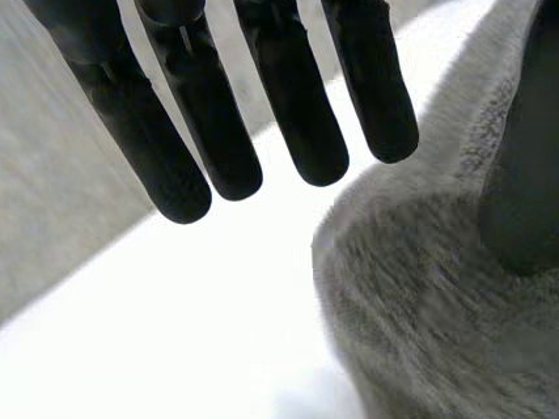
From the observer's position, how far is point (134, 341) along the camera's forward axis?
1.545ft

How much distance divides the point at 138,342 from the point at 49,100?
37.1 centimetres

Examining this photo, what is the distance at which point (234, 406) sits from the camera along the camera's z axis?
338mm

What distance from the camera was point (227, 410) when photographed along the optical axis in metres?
0.338

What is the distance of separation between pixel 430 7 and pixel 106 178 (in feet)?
2.247

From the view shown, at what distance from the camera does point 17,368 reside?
0.544m

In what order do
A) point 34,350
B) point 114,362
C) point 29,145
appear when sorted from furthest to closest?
point 29,145, point 34,350, point 114,362

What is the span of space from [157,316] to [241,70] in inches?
17.74

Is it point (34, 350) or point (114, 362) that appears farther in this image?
point (34, 350)

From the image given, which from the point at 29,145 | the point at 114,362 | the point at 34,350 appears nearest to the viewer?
the point at 114,362

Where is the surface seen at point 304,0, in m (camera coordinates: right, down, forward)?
(0.042, -0.340, 0.851)

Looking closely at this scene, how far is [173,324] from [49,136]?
1.156ft

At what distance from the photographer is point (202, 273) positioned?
1.695ft

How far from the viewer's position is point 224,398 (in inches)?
13.75

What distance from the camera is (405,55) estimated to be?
2.665ft

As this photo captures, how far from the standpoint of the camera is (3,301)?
2.204ft

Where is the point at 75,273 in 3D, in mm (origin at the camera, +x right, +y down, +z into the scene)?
(-265, 84, 699)

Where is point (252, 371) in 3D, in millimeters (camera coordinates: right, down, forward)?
(-19, 113, 359)

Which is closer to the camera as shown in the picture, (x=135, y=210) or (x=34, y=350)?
(x=34, y=350)

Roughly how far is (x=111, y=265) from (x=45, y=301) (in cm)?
9.6

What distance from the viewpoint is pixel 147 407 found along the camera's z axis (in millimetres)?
383

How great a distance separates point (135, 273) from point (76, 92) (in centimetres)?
26.2

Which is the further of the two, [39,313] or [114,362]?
[39,313]
